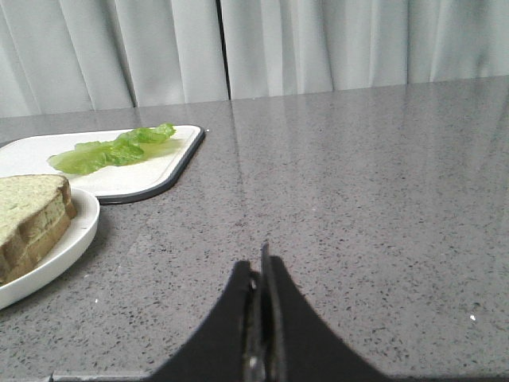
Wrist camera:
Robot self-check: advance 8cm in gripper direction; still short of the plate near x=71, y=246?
yes
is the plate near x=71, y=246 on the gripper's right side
no
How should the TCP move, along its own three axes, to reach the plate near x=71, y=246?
You'd move 13.4cm to the left, 7.2cm down and 15.0cm forward.
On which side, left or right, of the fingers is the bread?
Left, I think.
